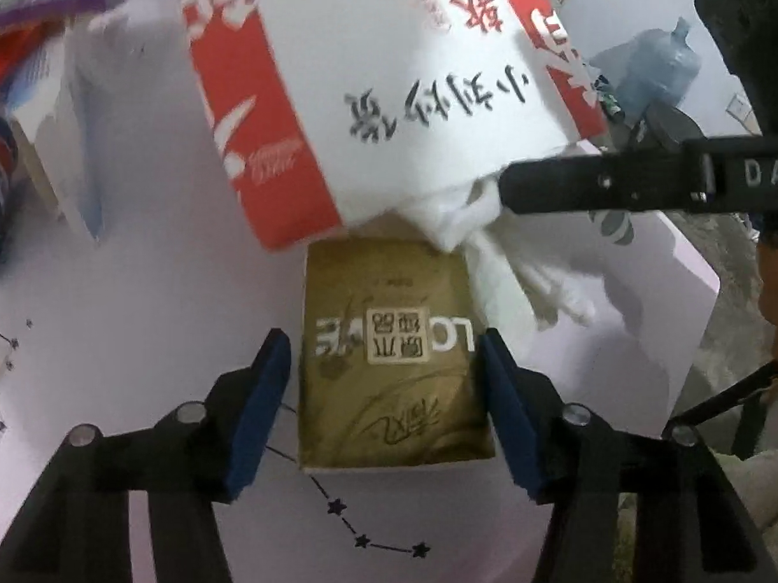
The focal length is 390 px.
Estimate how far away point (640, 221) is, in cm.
20.6
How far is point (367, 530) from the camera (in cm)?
10.6
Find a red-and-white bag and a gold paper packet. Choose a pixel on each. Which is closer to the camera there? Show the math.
Red-and-white bag: pixel (365, 84), depth: about 13.6 cm
Gold paper packet: pixel (389, 394), depth: about 10.4 cm
Depths: 10.4 < 13.6
Answer: gold paper packet
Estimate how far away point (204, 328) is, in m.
0.142
